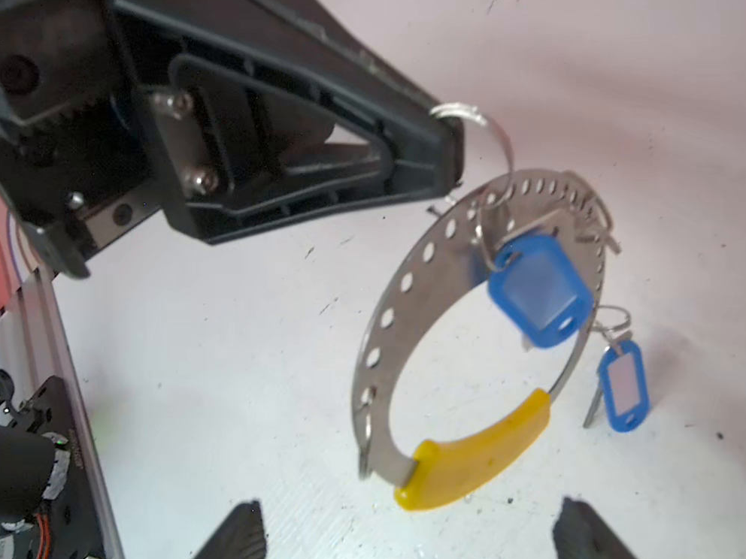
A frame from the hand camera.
Question: Suppose a robot must pull the blue tag at pixel column 539, row 292, not push it, so it lines up with the image centre. Which side of the blue tag at pixel column 539, row 292 should the gripper hold, left or right?
Answer: Left.

Question: On which side should I place a label so it sits over the blue tag at pixel column 539, row 292, right or left?
Answer: Right.

